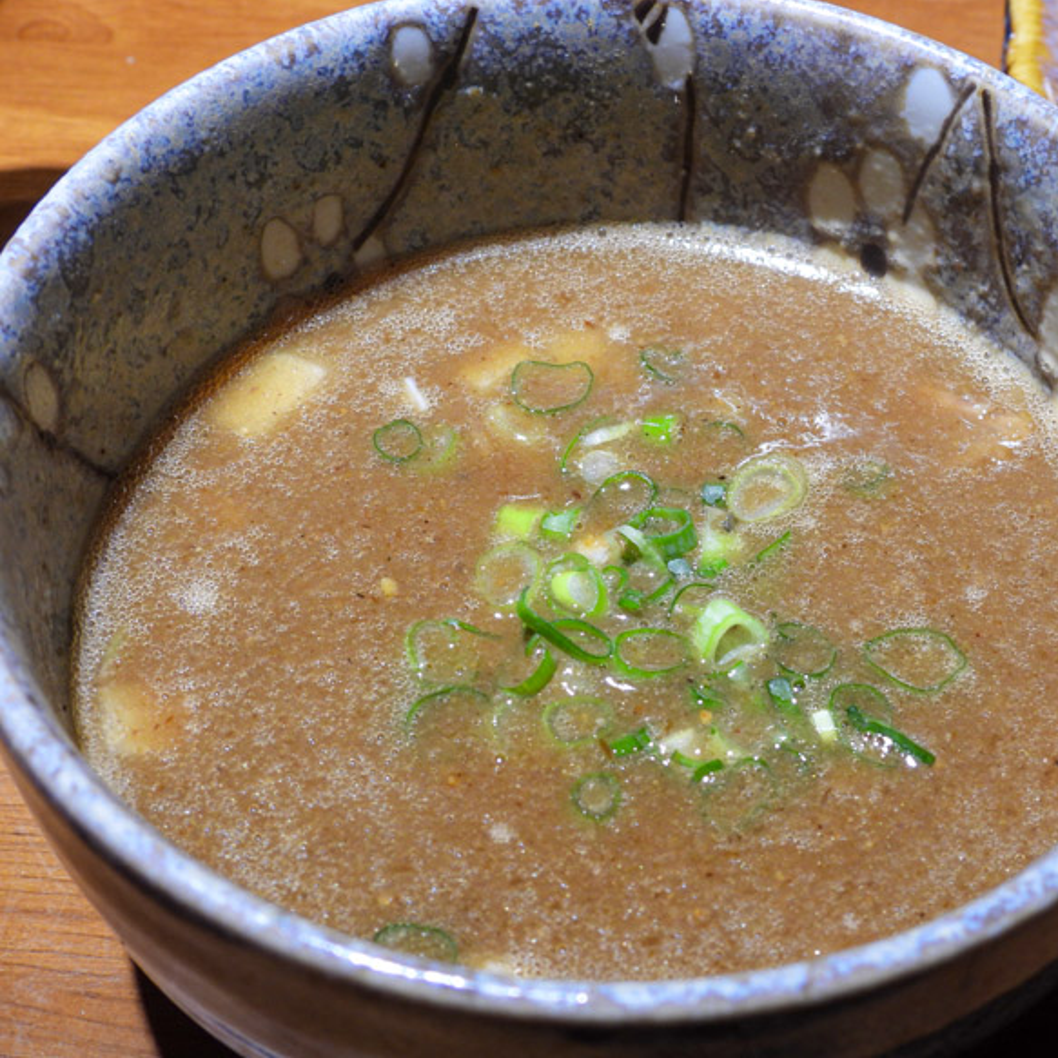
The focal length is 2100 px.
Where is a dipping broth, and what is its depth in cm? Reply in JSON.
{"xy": [621, 612], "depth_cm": 21.9}
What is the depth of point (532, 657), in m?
0.21
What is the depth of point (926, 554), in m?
0.23
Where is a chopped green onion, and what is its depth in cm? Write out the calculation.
Pixel: (915, 657)
Endpoints: (862, 650), (966, 666)
Span in pixels = sqrt((966 - 862)^2 + (666 - 650)^2) = 105 px
Physical span ≈ 1.1 cm
Distance = focal length * physical span / span in pixels = 2100 * 1.1 / 105 = 22.0 cm
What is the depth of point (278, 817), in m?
0.20
